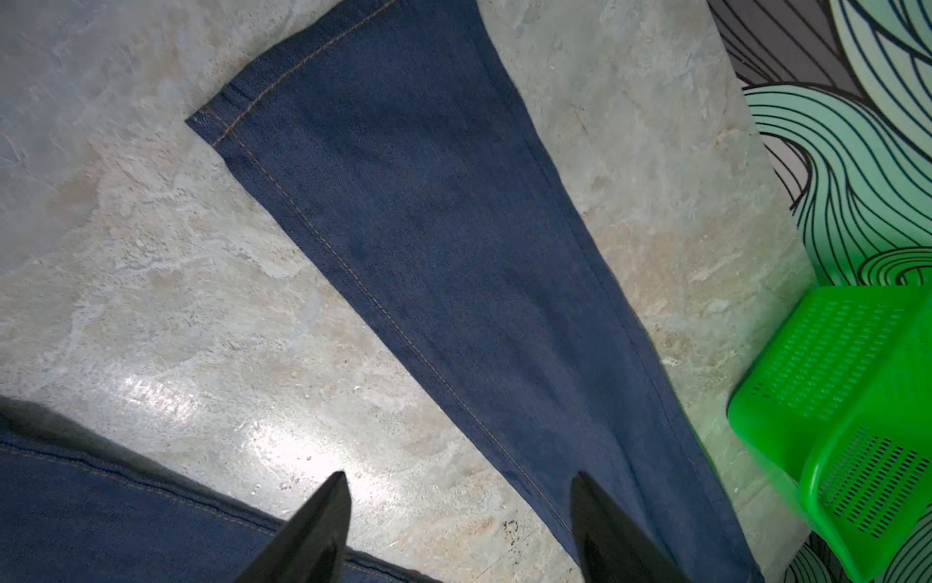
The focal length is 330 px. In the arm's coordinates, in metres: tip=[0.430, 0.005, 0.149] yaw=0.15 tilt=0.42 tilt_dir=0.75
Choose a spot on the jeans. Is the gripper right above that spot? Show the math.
Jeans: at (370, 128)
Where the gripper would land: (384, 334)
Gap right in the picture ≈ -0.001 m
Gap up in the picture ≈ 0.119 m
Picture right, in the arm's axes = (cos(yaw), sin(yaw)) = (cos(0.15), sin(0.15)) = (0.989, 0.149)
Picture up, in the arm's axes = (-sin(yaw), cos(yaw)) = (-0.149, 0.989)
Move = gap right * picture right + gap up * picture up = -0.001 * (0.989, 0.149) + 0.119 * (-0.149, 0.989) = (-0.019, 0.118) m
New position = tip + move = (0.430, 0.005) + (-0.019, 0.118) = (0.411, 0.123) m
Length of the move = sqrt((-0.019)^2 + 0.118^2) = 0.120 m
Lined up (within 0.02 m)? 0.120 >= 0.02, so no
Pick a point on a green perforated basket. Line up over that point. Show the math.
Green perforated basket: at (830, 407)
Where the gripper would land: (384, 334)
Gap right in the picture ≈ 0.401 m
Gap up in the picture ≈ -0.094 m
Picture right, in the arm's axes = (cos(yaw), sin(yaw)) = (cos(0.15), sin(0.15)) = (0.989, 0.149)
Picture up, in the arm's axes = (-sin(yaw), cos(yaw)) = (-0.149, 0.989)
Move = gap right * picture right + gap up * picture up = 0.401 * (0.989, 0.149) + (-0.094) * (-0.149, 0.989) = (0.411, -0.033) m
New position = tip + move = (0.430, 0.005) + (0.411, -0.033) = (0.841, -0.028) m
Length of the move = sqrt(0.411^2 + (-0.033)^2) = 0.412 m
Lined up before moving (within 0.02 m)? 0.412 >= 0.02, so no
